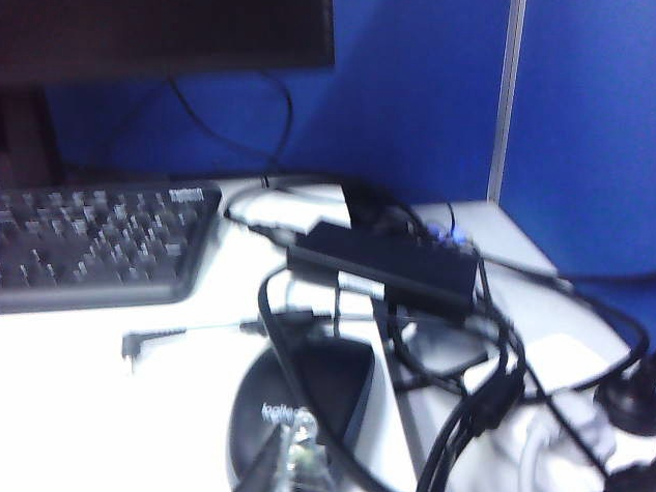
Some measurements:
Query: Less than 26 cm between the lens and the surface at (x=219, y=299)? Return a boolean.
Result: false
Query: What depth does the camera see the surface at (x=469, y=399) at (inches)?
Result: 9 in
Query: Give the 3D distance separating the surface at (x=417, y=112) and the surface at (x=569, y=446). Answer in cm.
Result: 41 cm
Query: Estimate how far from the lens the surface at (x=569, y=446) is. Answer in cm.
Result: 24 cm
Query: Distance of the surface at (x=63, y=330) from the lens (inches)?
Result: 12 in
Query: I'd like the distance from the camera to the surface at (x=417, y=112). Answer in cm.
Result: 55 cm
